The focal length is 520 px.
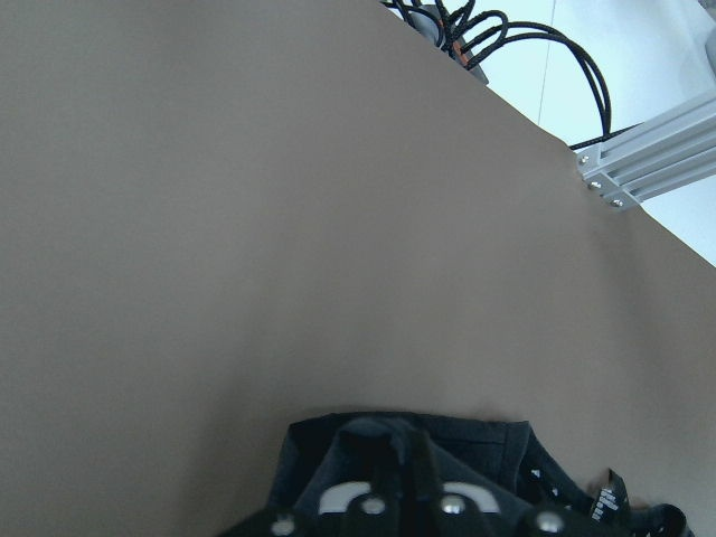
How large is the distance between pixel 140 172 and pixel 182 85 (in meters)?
0.06

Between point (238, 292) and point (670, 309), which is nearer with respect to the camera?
point (238, 292)

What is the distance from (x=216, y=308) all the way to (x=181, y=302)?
0.02 metres

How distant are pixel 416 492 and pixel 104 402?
0.17m

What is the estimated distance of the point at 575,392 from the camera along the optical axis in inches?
15.72

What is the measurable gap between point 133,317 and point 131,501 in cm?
8.1

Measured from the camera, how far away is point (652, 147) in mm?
430

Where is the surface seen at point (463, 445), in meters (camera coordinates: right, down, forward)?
(0.067, 0.111, 0.331)

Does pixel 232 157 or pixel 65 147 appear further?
pixel 232 157

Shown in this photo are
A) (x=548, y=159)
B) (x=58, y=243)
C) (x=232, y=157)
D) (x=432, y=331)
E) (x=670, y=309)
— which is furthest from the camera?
(x=670, y=309)

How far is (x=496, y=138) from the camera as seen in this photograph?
0.43 metres

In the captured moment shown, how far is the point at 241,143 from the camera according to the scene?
31.0cm

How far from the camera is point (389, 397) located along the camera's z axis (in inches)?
12.30

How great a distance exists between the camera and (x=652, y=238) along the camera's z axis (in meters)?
0.52

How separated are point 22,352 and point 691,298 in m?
0.57

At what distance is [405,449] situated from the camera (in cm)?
13.6

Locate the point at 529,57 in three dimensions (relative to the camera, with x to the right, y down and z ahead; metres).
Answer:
(0.214, -0.268, 0.652)

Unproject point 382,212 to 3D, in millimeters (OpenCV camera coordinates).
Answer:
(16, -40, 350)

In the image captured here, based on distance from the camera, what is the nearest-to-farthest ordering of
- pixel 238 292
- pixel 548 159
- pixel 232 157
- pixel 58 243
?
1. pixel 58 243
2. pixel 238 292
3. pixel 232 157
4. pixel 548 159

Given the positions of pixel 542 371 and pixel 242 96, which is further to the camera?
pixel 542 371

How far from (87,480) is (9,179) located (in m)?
0.14

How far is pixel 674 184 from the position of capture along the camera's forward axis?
459 millimetres

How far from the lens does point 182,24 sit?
1.010 feet
